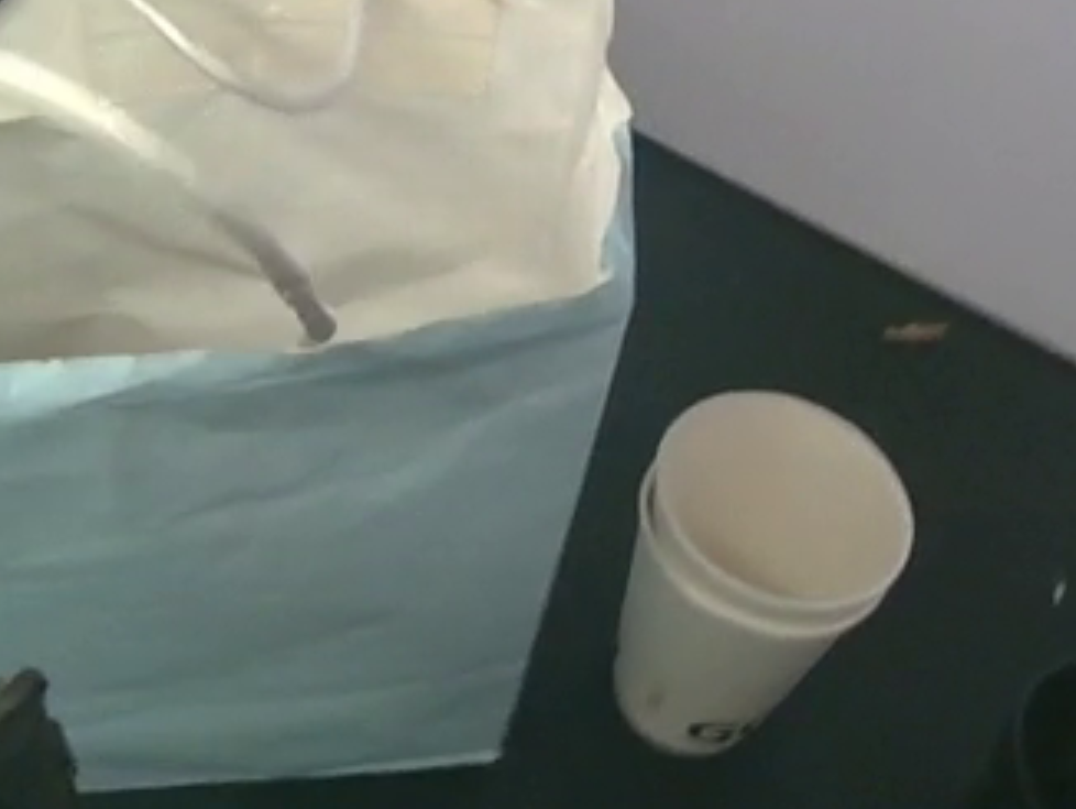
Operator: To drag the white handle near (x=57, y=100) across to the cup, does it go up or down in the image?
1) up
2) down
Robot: 2)
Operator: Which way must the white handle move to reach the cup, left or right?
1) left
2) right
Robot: 2)
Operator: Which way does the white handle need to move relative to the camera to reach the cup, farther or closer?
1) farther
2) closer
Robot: 1)
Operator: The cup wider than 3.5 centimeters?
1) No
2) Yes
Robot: 2)
